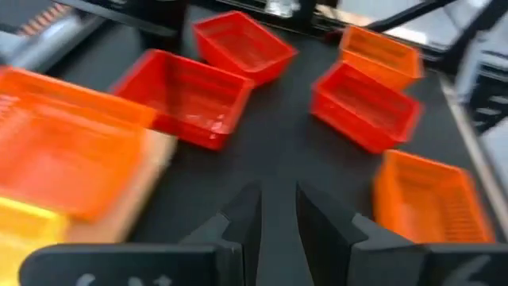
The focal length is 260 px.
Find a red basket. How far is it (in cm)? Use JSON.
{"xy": [346, 96], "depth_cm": 48.5}
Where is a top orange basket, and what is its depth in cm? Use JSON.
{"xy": [73, 128], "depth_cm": 28.8}
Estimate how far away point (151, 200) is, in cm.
30.6
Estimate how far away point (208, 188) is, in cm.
32.9
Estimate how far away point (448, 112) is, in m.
0.527
